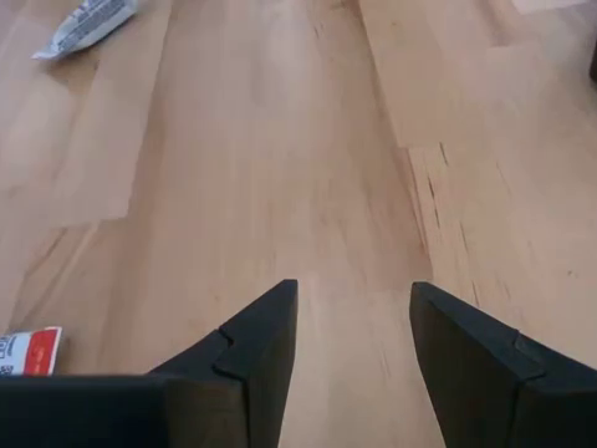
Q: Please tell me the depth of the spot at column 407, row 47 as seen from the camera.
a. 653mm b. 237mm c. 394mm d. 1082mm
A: b
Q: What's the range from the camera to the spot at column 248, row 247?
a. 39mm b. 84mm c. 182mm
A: c
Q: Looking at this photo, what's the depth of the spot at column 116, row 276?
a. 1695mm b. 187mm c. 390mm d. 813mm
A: b
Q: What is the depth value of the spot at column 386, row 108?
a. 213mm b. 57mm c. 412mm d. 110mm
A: a
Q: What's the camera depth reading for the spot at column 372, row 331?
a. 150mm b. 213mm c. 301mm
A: a
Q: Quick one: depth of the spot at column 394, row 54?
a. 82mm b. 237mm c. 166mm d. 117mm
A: b
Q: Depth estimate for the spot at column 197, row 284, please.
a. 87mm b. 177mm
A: b
